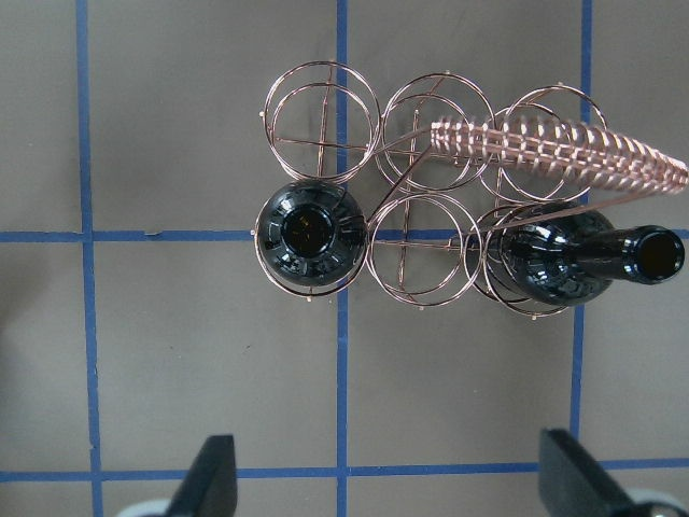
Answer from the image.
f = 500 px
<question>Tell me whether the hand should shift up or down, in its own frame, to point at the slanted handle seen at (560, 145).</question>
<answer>Up</answer>
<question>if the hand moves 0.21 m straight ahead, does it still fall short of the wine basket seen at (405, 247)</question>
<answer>Yes</answer>
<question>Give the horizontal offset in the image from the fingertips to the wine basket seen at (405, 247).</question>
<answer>0.044 m to the right</answer>
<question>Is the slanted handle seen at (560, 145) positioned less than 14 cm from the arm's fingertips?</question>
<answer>Yes</answer>
